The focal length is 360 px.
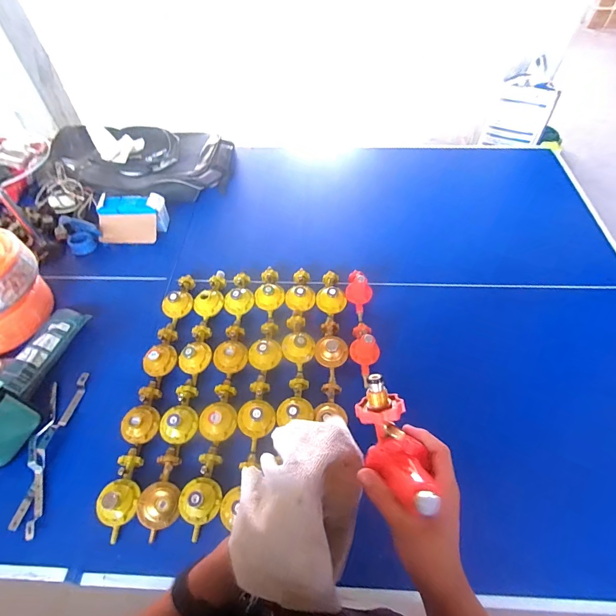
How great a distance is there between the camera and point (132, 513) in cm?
67.2

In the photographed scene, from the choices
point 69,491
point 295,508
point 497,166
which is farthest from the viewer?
point 497,166

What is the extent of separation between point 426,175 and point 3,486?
1.714 meters

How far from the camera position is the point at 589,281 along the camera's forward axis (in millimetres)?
1096

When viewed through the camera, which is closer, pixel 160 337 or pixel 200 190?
pixel 160 337

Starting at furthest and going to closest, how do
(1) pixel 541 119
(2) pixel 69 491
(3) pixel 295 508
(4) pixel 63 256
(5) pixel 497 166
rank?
(1) pixel 541 119 > (5) pixel 497 166 > (4) pixel 63 256 > (2) pixel 69 491 > (3) pixel 295 508

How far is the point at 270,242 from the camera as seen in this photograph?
1215mm

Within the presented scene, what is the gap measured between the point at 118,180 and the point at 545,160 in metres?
1.623

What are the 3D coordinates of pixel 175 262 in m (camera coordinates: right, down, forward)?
(-0.433, -0.143, 1.190)

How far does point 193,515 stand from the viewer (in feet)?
2.187

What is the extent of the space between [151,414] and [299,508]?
0.593 meters

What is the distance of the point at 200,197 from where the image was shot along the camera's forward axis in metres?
1.332

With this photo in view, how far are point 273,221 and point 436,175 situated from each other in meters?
0.780

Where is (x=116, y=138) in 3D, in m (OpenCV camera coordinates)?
(-0.709, -0.623, 1.392)

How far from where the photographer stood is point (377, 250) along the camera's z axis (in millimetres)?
1186

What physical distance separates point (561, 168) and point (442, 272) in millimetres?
761

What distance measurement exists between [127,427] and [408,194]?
50.34 inches

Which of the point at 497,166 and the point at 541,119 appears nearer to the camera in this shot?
the point at 497,166

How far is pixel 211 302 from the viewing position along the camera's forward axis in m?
0.995

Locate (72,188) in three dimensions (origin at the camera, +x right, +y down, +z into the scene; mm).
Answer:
(-815, -408, 1281)

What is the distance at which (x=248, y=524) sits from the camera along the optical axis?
1.065 ft

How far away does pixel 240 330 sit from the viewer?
3.082 feet

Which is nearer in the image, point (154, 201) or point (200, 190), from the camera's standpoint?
point (154, 201)
